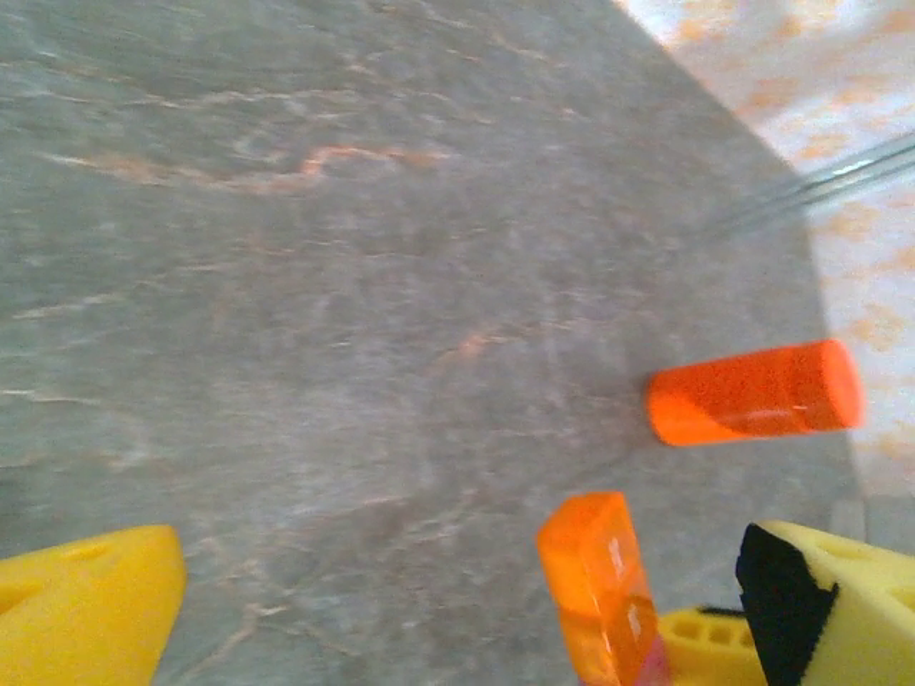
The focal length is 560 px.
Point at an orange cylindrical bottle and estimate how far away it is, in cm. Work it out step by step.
Pixel: (795, 389)
Endpoints: (747, 354), (761, 438)
Apparent span = sqrt((761 - 747)**2 + (438 - 354)**2) = 85 px
True span ~ 4.9 cm
Distance = focal length * true span / apparent span = 560 * 4.9 / 85 = 32.3 cm
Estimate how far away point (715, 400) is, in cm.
34.0
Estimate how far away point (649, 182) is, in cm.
45.1
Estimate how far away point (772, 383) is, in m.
0.315
